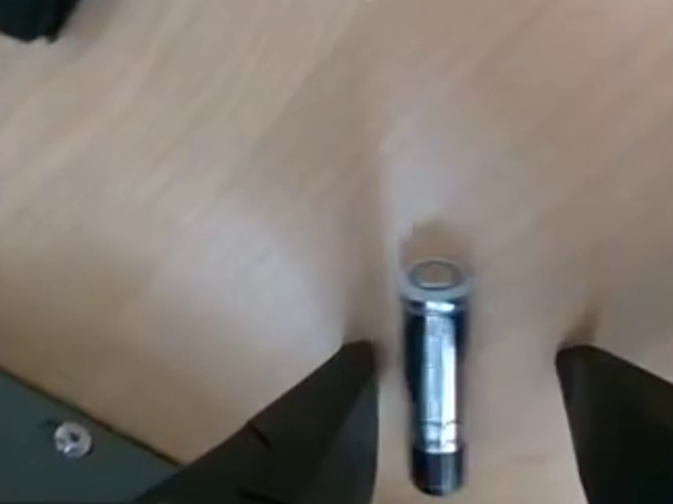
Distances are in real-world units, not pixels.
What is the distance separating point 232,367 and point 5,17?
0.055 meters

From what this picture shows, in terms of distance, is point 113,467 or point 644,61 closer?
point 644,61

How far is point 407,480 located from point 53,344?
0.061 m

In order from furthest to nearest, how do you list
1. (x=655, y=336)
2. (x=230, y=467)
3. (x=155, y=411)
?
1. (x=155, y=411)
2. (x=655, y=336)
3. (x=230, y=467)

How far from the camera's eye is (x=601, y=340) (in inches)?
3.64

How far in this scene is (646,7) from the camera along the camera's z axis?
0.221 ft

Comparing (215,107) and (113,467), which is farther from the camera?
(113,467)

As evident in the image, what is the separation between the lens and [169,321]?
3.96 inches

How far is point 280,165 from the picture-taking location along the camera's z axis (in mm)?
84

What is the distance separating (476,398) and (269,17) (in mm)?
63

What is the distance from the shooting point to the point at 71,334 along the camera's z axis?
0.105m

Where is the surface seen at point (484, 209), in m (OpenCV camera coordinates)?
(0.019, -0.005, 0.083)

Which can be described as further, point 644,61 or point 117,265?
point 117,265

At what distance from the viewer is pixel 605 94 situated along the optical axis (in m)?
0.073

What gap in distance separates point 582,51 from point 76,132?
2.39 inches

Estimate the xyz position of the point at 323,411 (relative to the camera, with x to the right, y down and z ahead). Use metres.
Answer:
(-0.001, 0.018, 0.078)

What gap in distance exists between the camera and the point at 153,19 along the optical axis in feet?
0.250

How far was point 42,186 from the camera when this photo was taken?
9.1cm

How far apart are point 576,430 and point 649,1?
0.203 ft

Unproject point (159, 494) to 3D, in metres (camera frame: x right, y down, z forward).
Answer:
(-0.016, 0.022, 0.062)

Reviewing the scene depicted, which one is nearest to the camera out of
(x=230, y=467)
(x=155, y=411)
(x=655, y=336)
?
(x=230, y=467)

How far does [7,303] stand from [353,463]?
0.058 m

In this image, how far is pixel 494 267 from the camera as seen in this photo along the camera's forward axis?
0.088 m
